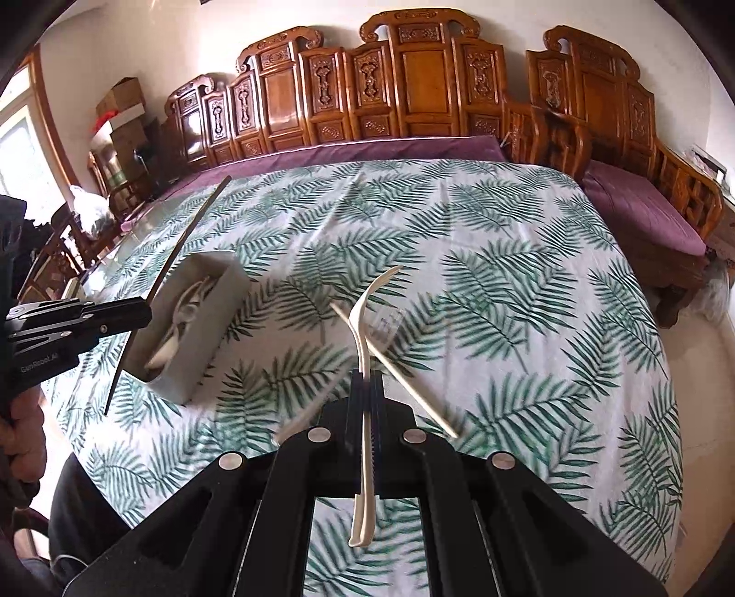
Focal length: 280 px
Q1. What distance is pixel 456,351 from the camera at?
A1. It's about 10.3 in away.

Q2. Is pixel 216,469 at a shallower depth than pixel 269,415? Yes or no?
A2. Yes.

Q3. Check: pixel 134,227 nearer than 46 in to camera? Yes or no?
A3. Yes.

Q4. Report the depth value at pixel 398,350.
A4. I'd say 10.8 in.

